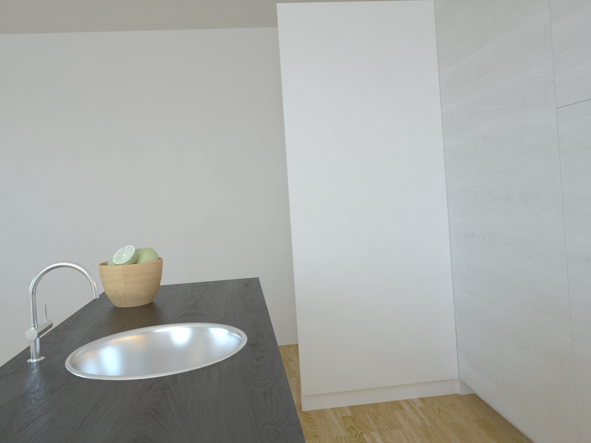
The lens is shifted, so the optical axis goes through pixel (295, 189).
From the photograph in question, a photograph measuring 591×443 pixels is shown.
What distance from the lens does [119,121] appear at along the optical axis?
419 centimetres

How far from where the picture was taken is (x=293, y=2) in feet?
12.5

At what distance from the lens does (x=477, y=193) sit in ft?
8.90

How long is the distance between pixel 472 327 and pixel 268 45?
2.77 meters

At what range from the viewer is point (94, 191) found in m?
4.16

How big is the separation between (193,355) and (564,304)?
59.3 inches

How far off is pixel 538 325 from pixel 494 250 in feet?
1.49

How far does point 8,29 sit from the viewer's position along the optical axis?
3987 mm

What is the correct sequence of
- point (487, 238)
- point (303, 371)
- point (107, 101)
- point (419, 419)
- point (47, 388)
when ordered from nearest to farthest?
point (47, 388), point (487, 238), point (419, 419), point (303, 371), point (107, 101)

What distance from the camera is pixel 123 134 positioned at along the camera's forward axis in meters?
4.20

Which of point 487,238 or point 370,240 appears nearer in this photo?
point 487,238

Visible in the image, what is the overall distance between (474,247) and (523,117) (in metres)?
0.83

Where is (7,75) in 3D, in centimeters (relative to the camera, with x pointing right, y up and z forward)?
(-231, 92, 410)

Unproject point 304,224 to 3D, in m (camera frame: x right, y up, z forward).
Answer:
(0.05, -0.21, 2.99)

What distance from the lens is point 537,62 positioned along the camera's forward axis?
211cm

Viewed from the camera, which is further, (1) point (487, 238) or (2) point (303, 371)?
(2) point (303, 371)

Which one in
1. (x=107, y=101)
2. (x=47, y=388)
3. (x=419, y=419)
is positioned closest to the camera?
(x=47, y=388)

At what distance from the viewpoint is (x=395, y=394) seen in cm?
307

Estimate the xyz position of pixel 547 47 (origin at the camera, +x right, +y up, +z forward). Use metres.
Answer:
(1.01, 0.57, 2.04)

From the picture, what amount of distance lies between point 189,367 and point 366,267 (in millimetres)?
2124

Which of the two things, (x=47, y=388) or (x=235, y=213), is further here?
(x=235, y=213)

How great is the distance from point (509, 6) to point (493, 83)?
0.36 metres

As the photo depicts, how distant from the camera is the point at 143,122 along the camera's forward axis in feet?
13.8
